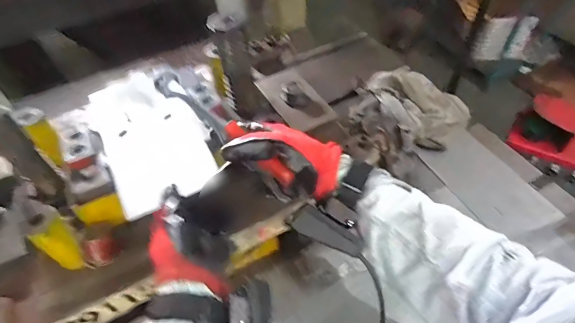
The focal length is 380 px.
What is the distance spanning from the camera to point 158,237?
0.370m

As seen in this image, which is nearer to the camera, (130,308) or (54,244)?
(54,244)

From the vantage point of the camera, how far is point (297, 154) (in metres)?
0.365

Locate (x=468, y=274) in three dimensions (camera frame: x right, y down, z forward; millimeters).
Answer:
(149, 93, 308)

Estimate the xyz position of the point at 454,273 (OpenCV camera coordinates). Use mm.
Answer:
(139, 93, 311)

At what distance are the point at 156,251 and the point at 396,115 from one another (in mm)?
549

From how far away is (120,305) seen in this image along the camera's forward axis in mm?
497

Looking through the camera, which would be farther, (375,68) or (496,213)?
(375,68)

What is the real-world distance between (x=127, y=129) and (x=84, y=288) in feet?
0.782

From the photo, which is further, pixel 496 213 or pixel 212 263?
pixel 496 213

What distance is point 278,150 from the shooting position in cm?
36.2

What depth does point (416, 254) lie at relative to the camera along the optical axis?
33.4 centimetres

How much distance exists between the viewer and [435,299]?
0.323 meters

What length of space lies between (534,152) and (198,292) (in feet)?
3.631

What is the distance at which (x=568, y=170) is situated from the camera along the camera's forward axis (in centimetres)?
107.4

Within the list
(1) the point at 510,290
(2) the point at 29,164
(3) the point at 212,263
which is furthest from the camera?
(2) the point at 29,164

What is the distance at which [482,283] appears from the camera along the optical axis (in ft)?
0.996

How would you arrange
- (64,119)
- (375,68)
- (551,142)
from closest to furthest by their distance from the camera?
(64,119), (375,68), (551,142)

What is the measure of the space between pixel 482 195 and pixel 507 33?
217.5 centimetres

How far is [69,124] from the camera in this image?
543 millimetres

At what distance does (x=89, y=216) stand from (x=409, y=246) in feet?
1.333

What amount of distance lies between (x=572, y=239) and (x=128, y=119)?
73.1 cm

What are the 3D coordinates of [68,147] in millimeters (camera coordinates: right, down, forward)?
(-298, -20, 510)
